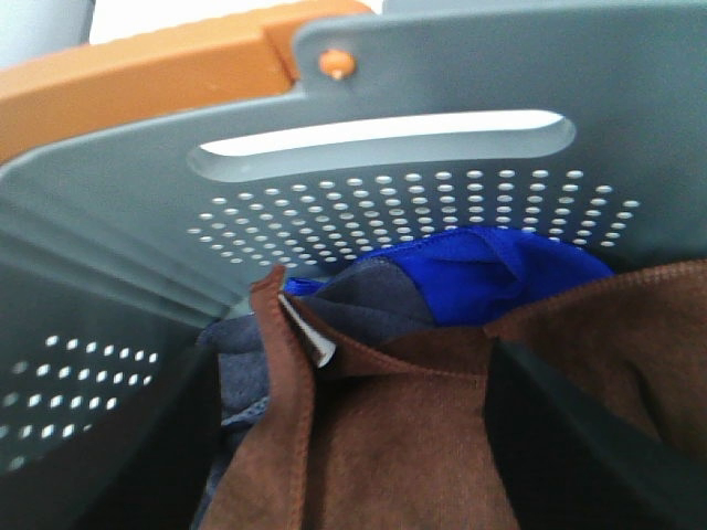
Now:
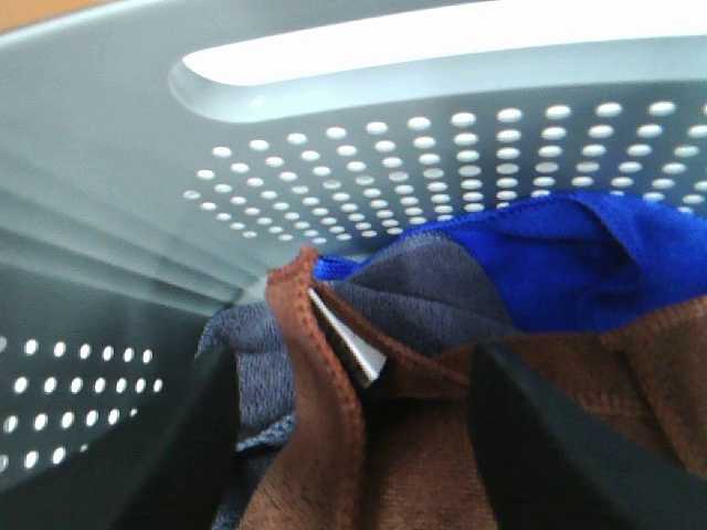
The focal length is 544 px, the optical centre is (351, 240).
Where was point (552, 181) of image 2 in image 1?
[456, 219]
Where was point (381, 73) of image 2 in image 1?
[327, 150]
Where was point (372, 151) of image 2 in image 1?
[326, 199]
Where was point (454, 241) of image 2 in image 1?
[394, 263]
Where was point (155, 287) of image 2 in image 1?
[162, 303]
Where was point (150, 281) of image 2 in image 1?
[158, 298]
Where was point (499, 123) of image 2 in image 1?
[408, 181]
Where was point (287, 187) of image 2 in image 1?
[266, 224]
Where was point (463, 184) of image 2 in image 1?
[394, 221]
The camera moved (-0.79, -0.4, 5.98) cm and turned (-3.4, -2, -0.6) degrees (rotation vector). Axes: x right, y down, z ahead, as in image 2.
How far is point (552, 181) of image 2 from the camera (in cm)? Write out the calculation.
In image 1: (456, 219)
Lens distortion: small
Corrected for the turn = (456, 219) rotated by (3.4, 2, 0.6) degrees = (477, 187)
Disparity in x = 477 - 552 = -75 px
Pixels from centre = 477 - 351 = 126 px
Depth = (focal length · move right - pixels from centre · move ahead) / disparity = (544 · (-0.79) - 126 · 5.98) / (-75) = (-429.76 - 753.48) / (-75) = -1183.24 / (-75) = 15.8 cm
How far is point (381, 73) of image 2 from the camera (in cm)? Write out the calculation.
In image 1: (327, 150)
Lens distortion: small
Corrected for the turn = (327, 150) rotated by (3.4, 2, 0.6) degrees = (347, 116)
Disparity in y = 116 - 73 = 43 px
Pixels from centre = 116 - 240 = -124 px
Depth = (focal length · move down - pixels from centre · move ahead) / disparity = (544 · (-0.4) - (-124) · 5.98) / 43 = (-217.6 - (-741.52)) / 43 = 523.92 / 43 = 12.2 cm
